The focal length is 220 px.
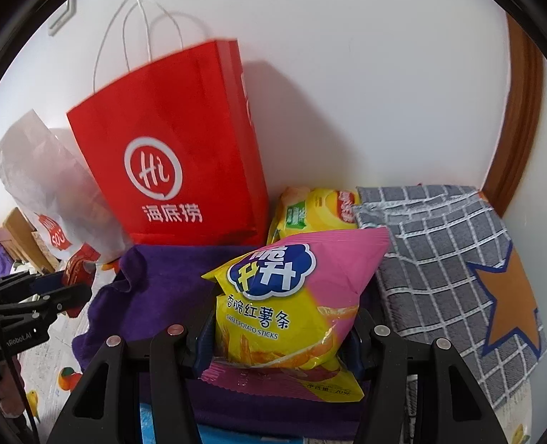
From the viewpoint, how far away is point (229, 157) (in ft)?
0.655

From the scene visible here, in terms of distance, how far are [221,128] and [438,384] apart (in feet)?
0.710

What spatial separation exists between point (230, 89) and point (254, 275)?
0.527ft

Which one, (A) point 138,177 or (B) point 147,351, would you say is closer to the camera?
(B) point 147,351

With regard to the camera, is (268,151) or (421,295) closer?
(421,295)

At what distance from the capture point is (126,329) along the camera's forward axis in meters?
0.219

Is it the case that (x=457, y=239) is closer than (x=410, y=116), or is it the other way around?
(x=457, y=239)

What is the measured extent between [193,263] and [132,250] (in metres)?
0.109

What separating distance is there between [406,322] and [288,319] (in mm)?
149

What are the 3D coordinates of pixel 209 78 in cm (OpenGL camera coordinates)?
(-5.2, 11.6, -14.5)

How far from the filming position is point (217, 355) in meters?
0.078

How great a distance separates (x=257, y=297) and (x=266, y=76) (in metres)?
0.271

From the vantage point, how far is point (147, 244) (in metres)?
0.307

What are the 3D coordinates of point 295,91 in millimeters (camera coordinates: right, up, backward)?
(28, 173, -251)

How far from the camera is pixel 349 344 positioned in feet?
0.242

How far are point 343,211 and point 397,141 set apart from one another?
0.144 meters

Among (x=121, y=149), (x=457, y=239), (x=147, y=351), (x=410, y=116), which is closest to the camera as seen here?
(x=147, y=351)

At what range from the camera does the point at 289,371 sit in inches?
2.85

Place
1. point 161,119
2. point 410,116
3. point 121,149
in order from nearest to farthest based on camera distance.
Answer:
point 161,119
point 121,149
point 410,116

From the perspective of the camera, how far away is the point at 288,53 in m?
0.216

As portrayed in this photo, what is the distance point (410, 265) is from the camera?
21.3cm

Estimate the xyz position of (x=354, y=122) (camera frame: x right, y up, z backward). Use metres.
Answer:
(0.113, 0.142, -0.272)

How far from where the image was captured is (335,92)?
0.810 ft
